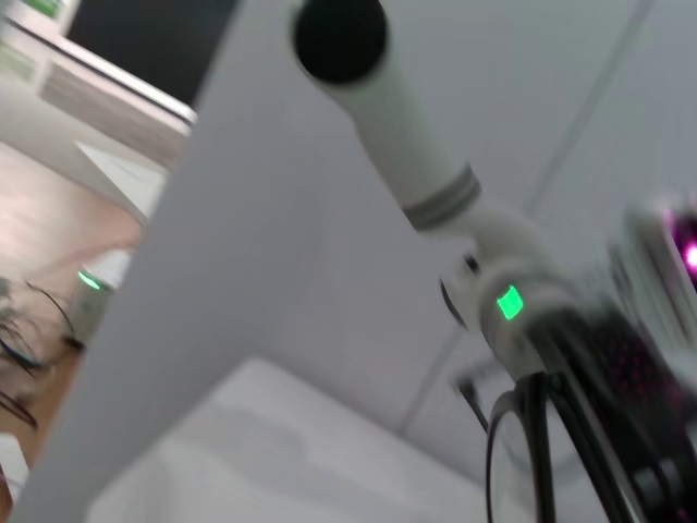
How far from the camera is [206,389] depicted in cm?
81.9

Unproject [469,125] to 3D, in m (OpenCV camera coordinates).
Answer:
(0.127, -0.153, 0.737)

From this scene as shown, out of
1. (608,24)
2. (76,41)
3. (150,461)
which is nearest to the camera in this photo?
(150,461)

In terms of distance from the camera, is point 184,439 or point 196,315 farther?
point 196,315

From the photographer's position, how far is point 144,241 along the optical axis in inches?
31.61

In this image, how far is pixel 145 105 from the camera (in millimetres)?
3691

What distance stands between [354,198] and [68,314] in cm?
212.3

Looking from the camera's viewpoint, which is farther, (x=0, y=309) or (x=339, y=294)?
(x=0, y=309)

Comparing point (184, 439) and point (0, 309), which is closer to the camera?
point (184, 439)

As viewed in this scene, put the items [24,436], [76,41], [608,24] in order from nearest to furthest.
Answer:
[608,24] → [24,436] → [76,41]

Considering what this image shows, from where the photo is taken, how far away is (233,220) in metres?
0.79

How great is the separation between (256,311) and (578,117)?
1.408ft

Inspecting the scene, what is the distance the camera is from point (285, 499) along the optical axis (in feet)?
1.78

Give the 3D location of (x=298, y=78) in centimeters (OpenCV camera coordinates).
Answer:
(-6.5, -20.9, 75.0)

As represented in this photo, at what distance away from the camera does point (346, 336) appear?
788 mm

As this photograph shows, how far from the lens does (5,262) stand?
268.1 centimetres

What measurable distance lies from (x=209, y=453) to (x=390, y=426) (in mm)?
296

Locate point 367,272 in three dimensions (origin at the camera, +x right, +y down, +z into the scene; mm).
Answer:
(14, 11, 774)

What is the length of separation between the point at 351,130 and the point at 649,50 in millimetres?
327

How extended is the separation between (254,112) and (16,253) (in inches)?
94.77

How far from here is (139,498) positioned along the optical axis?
0.46 meters

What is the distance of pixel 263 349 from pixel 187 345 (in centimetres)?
9.4

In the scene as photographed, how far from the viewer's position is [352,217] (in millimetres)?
768
